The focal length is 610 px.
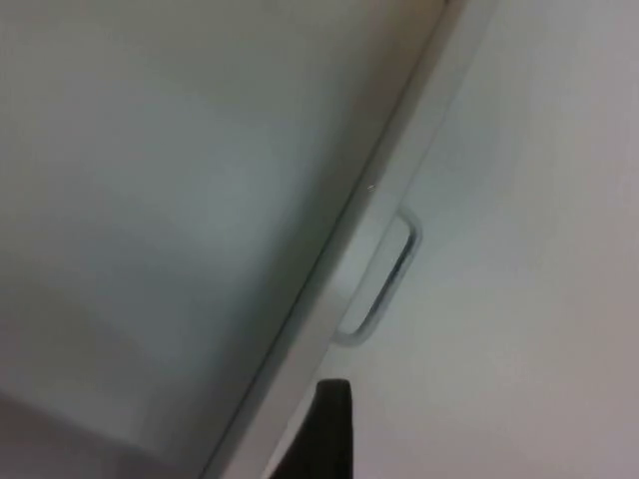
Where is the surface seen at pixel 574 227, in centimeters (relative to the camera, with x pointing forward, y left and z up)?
(32.9, -13.4, 1.3)

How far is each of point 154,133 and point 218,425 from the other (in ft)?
0.462

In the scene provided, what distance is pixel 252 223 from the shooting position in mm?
297

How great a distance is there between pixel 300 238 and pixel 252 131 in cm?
5.7

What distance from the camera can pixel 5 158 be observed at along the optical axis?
278 millimetres

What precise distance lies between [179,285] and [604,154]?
23.5 cm

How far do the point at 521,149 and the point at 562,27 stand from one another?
0.235 ft

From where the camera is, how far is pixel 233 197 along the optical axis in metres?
0.296

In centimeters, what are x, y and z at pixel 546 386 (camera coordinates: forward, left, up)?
(32.0, -11.6, -7.1)

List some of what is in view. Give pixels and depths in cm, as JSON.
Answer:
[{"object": "drawer floor", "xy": [150, 200], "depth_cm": 28.8}, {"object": "handle", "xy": [392, 285], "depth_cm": 30.5}]

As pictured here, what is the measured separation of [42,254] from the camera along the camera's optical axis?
0.913 feet

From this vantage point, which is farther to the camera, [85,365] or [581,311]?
[581,311]

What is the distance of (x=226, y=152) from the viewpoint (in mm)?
296

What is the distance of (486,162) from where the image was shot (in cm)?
32.2

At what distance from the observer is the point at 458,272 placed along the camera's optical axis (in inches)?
12.43

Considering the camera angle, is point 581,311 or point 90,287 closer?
point 90,287

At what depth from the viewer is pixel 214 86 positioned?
29.7cm
